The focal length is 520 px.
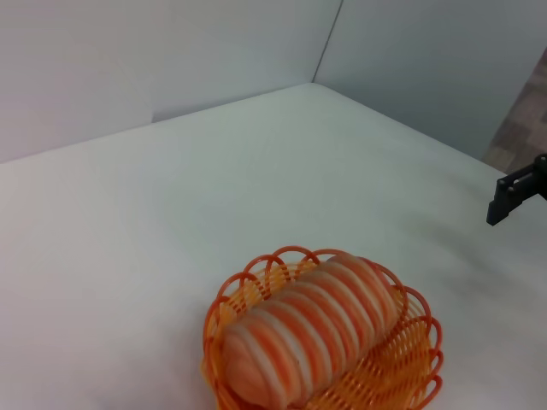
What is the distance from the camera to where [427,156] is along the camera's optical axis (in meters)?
0.726

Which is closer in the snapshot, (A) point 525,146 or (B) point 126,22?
(B) point 126,22

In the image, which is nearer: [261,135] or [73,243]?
[73,243]

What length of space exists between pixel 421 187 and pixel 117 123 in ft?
1.182

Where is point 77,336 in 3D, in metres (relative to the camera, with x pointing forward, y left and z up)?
(0.325, 0.118, -0.080)

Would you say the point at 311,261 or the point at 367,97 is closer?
the point at 311,261

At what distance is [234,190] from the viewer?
0.512m

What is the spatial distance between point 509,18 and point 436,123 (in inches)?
7.10

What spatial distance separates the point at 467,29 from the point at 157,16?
485 millimetres

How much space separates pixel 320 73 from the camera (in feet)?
2.909

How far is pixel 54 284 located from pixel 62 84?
18.4 cm

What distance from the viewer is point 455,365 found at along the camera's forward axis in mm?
390

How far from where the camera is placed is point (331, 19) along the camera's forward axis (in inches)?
31.82

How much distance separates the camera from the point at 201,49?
576mm

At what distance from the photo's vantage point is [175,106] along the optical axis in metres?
0.594

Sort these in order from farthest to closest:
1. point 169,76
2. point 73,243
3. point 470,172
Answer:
point 470,172, point 169,76, point 73,243

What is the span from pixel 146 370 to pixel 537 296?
14.89 inches

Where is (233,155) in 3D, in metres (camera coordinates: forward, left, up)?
(0.572, 0.037, 0.057)

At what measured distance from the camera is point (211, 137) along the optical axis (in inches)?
23.34

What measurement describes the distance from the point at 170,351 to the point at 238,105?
427mm

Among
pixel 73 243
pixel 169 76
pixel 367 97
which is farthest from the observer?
pixel 367 97

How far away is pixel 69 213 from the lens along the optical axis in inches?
16.45

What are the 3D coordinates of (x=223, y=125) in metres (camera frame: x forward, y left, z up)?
(0.631, 0.054, 0.100)
